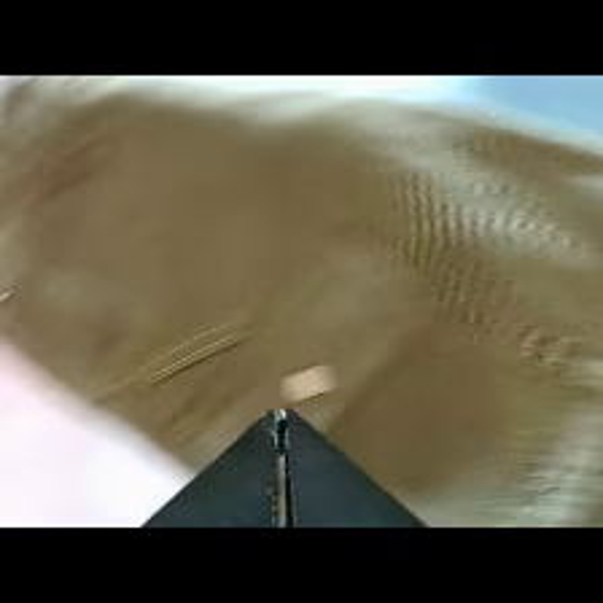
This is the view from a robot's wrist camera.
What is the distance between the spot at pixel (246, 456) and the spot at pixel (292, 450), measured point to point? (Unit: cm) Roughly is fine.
1 centimeter
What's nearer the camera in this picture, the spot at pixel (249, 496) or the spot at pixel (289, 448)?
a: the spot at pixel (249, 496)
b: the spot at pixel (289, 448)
a
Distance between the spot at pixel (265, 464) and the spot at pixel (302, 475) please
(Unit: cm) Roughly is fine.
1 centimeter
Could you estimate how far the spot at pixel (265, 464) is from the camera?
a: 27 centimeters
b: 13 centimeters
b
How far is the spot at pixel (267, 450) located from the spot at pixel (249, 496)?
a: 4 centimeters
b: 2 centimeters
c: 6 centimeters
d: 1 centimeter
b
